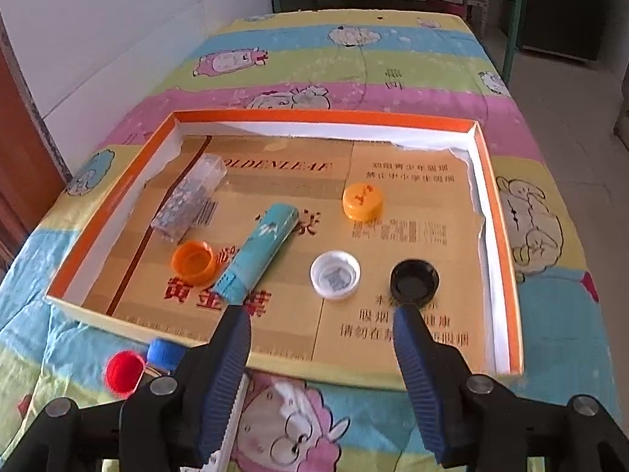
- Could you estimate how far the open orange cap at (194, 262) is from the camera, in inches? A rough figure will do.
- 10 inches
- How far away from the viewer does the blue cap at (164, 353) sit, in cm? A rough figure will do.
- 18 centimetres
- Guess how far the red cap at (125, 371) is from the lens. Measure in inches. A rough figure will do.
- 8 inches
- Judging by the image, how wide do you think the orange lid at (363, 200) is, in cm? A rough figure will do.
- 3 centimetres
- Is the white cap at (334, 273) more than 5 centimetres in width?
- no
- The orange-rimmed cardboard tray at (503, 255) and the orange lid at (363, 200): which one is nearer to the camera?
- the orange-rimmed cardboard tray
